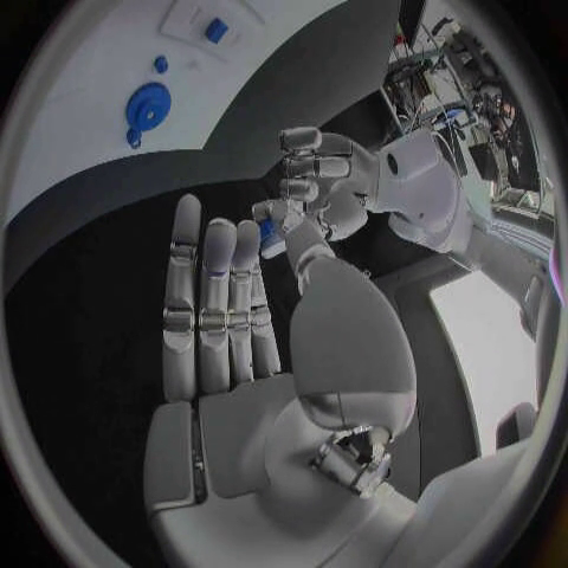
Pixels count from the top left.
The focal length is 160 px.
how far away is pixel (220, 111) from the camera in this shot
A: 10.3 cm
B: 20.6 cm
B
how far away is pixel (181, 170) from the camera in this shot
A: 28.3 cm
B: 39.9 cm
A
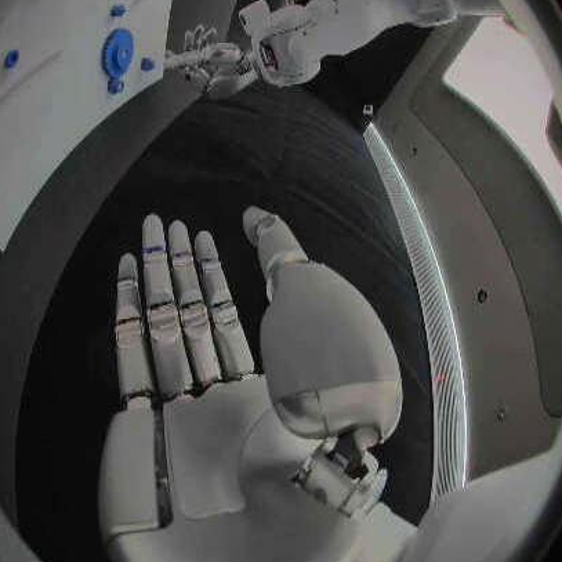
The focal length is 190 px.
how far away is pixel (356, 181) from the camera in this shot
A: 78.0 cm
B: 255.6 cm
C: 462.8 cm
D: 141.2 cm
D
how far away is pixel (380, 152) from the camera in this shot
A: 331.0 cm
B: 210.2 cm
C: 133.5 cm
B
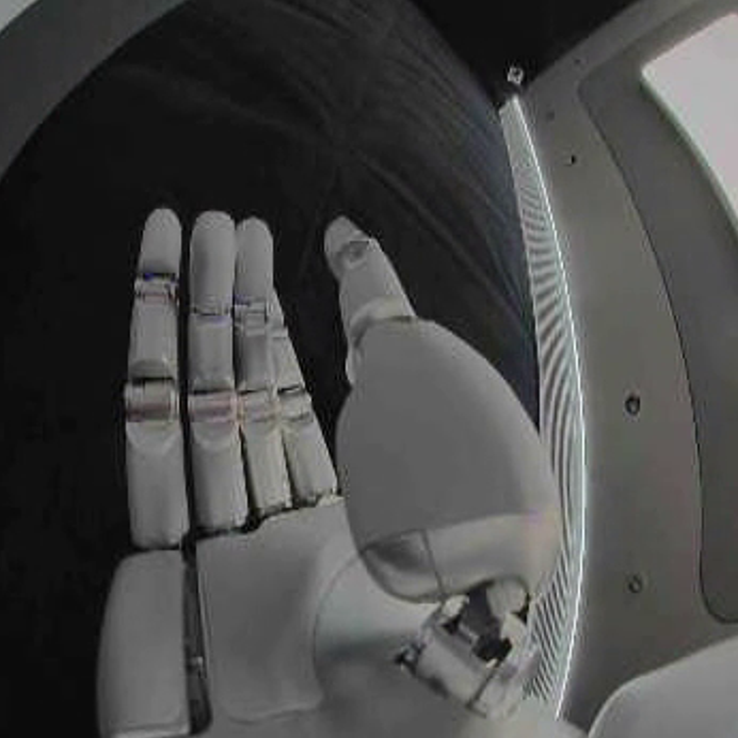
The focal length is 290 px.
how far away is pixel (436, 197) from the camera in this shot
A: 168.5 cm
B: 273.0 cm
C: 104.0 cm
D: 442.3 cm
C
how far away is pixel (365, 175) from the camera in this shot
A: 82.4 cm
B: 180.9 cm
A
